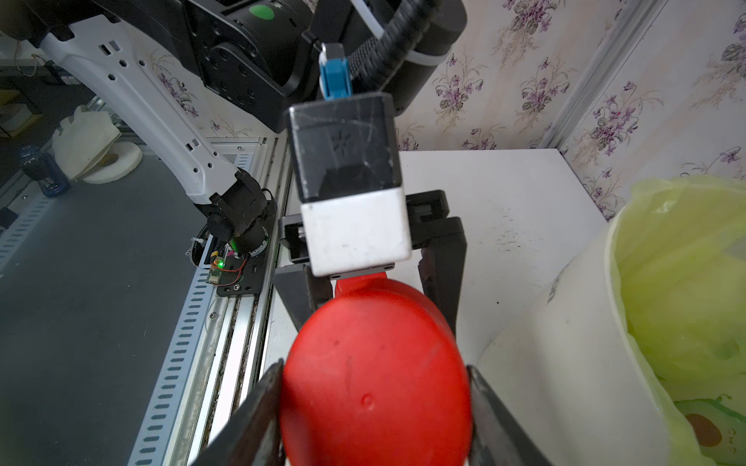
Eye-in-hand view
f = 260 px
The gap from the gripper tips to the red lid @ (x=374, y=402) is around 1.6 centimeters.
